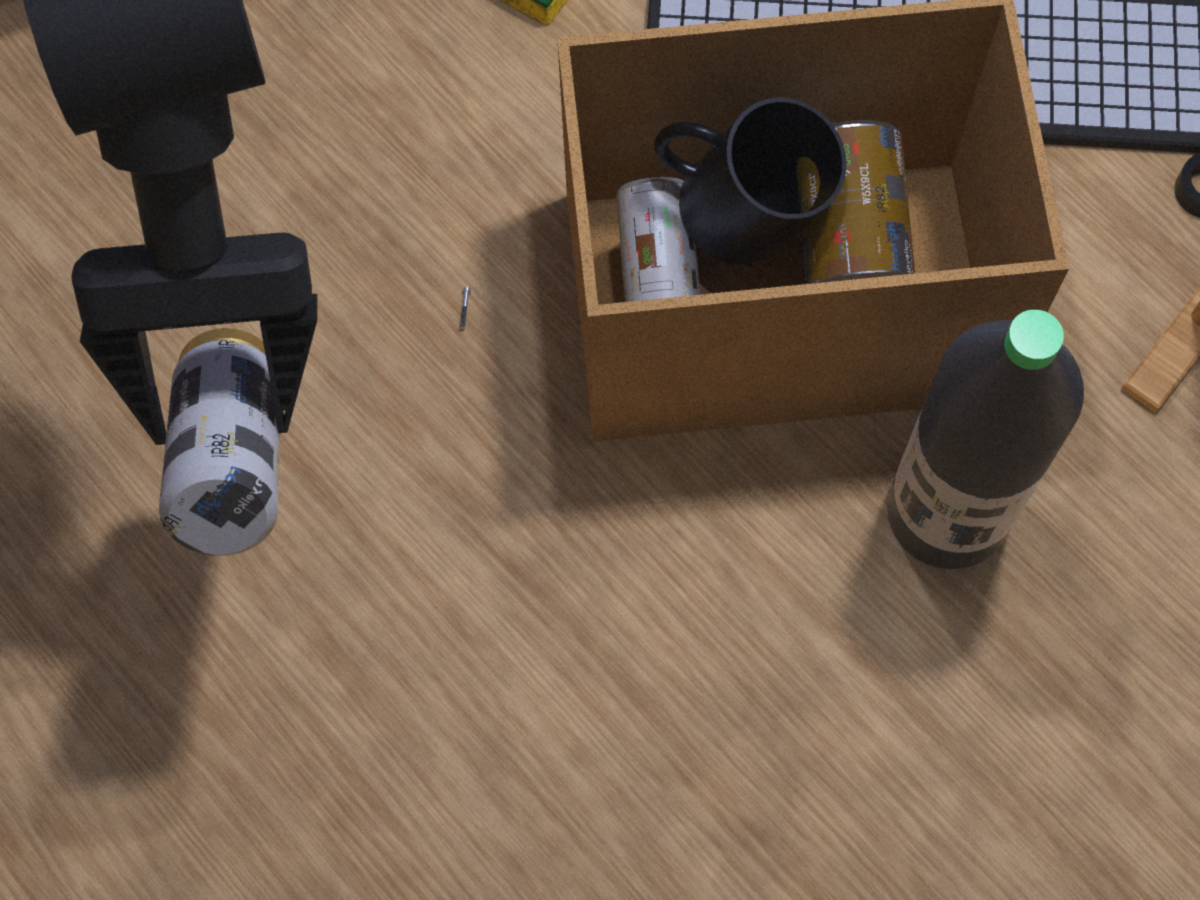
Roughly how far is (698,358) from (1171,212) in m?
0.426

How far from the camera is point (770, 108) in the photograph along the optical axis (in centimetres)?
126.5

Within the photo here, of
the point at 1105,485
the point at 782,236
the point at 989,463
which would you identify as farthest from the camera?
the point at 1105,485

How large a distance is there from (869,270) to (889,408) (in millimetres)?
146

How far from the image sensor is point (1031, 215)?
1241 mm

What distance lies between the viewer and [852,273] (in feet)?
4.199

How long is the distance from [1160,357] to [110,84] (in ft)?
2.592

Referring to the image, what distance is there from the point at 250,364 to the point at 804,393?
15.54 inches

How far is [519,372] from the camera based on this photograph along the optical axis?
4.626ft

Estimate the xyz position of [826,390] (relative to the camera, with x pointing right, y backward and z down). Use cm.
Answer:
(15.8, -134.3, -4.2)

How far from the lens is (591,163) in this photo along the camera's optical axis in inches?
55.16

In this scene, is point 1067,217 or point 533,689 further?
point 1067,217

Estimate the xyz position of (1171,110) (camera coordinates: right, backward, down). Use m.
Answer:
(0.435, -1.463, -0.258)

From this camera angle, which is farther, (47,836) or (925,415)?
(47,836)

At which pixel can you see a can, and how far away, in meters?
[859, 209], 1.284 meters

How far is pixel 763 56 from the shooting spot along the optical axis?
128.8 centimetres

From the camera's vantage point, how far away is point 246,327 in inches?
56.11

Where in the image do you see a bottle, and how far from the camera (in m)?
[984, 439], 1.133 m

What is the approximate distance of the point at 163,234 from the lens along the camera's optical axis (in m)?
1.050
